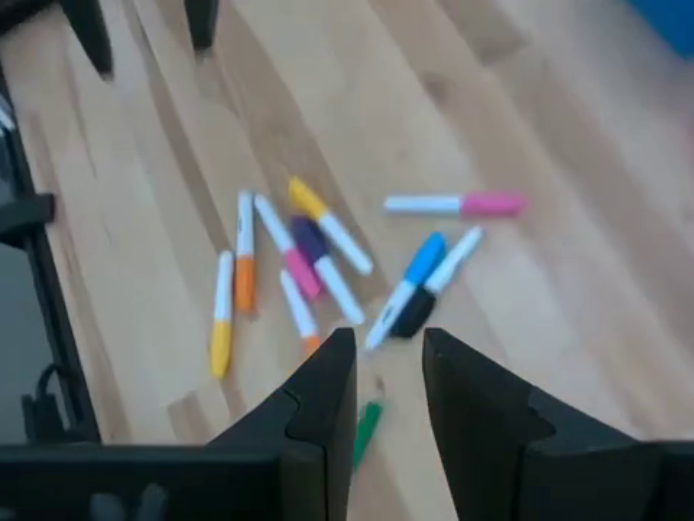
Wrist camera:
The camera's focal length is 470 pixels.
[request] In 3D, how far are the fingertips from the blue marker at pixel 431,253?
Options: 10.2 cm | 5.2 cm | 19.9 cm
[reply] 19.9 cm
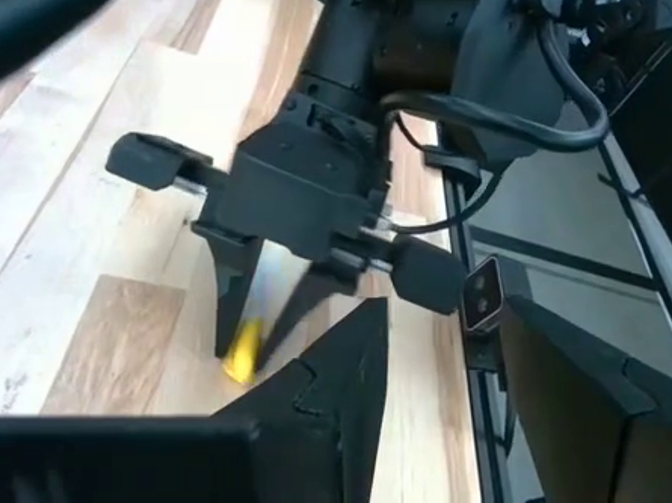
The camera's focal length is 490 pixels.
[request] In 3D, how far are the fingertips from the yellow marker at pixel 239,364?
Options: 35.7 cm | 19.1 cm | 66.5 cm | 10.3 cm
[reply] 19.1 cm
